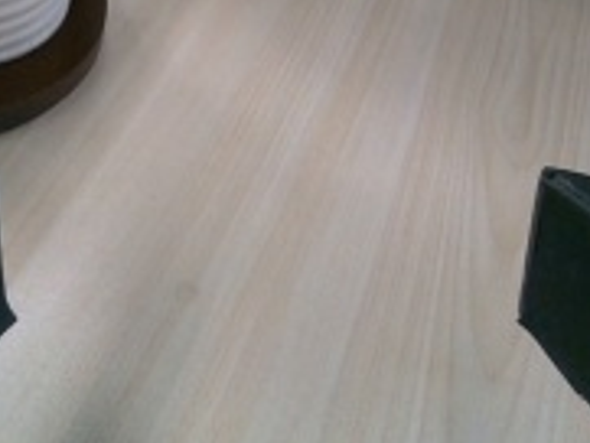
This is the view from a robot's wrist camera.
Question: what is distance of the surface at (314, 197) to the camera
(in millimeters)
Answer: 212 millimeters.

Question: depth from camera for the surface at (461, 307)
(in millimeters)
Answer: 208 millimeters.

Question: Tell me the distance from the camera to the surface at (363, 177). (in millimeters)
Answer: 224 millimeters.

Question: Depth-wise, which is further back, the surface at (246, 151) or the surface at (572, 353)?
Answer: The surface at (246, 151).

Question: Find the distance between the surface at (510, 213) and the surface at (461, 307). (in millimeters)
Answer: 46 millimeters.

Question: Can you tell how far the surface at (27, 307) is from the camera? (in millimeters)
Answer: 161 millimeters.

Question: Please tell me the depth of the surface at (510, 213) as seen from the camera. (in millimeters)
Answer: 238 millimeters.

